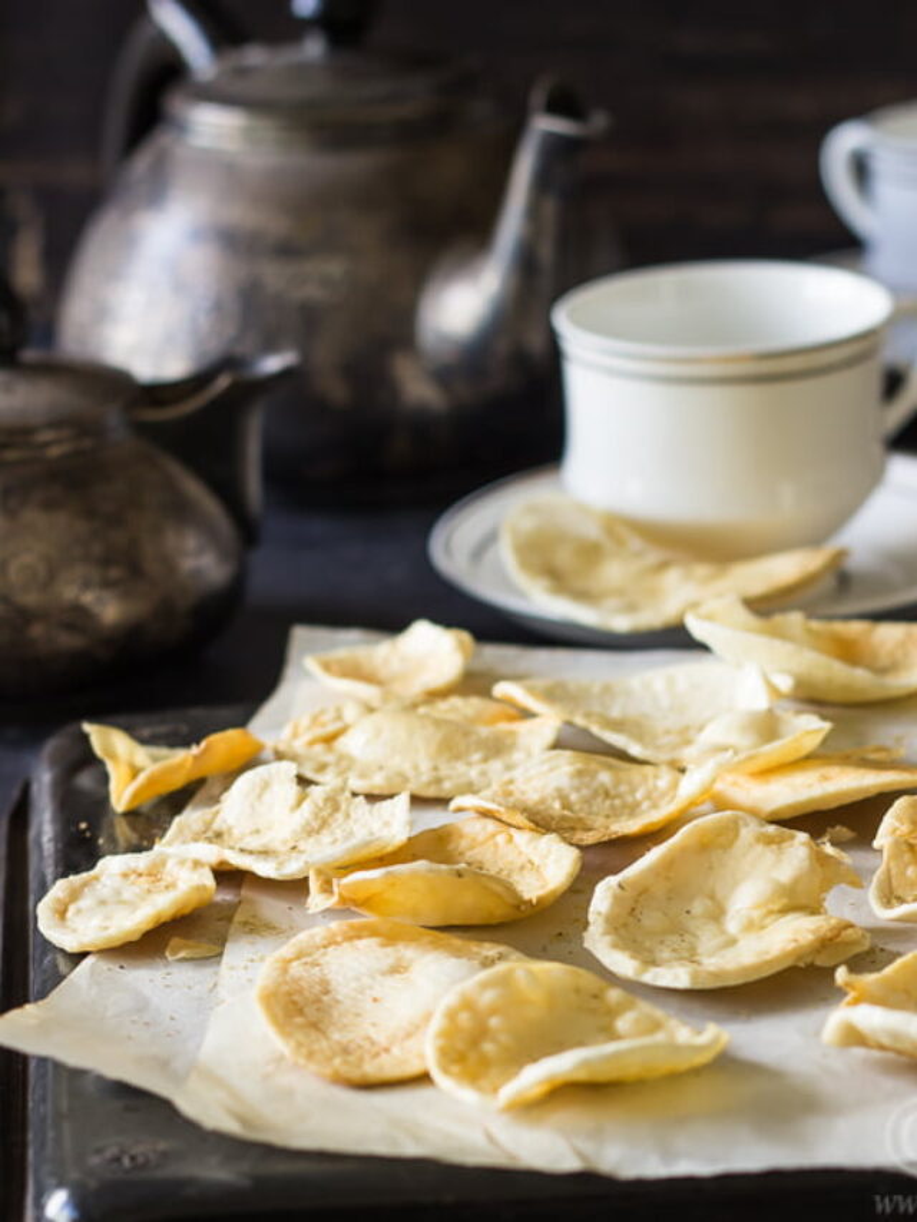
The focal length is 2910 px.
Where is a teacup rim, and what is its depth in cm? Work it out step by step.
Pixel: (725, 350)
Edges: (550, 321), (894, 307)
Size in the image = sqrt((894 - 550)**2 + (321 - 307)**2) = 344 px
Physical size ~ 8.2 cm
Distance from the camera = focal length * physical size / size in the image = 2910 * 8.2 / 344 = 69.4 cm
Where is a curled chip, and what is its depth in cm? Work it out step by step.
Pixel: (632, 568)
Edges: (503, 556), (836, 568)
Size in the image = sqrt((836 - 503)**2 + (568 - 556)**2) = 333 px
Physical size ~ 7.9 cm
Distance from the camera = focal length * physical size / size in the image = 2910 * 7.9 / 333 = 69.0 cm
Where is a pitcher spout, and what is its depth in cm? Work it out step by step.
Pixel: (515, 257)
Edges: (457, 374), (575, 96)
Size in the image = sqrt((575 - 457)**2 + (374 - 96)**2) = 302 px
Physical size ~ 8.0 cm
Distance from the camera = focal length * physical size / size in the image = 2910 * 8.0 / 302 = 77.1 cm
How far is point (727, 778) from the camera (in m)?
0.597
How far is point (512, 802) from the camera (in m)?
0.589
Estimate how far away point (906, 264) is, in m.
0.826
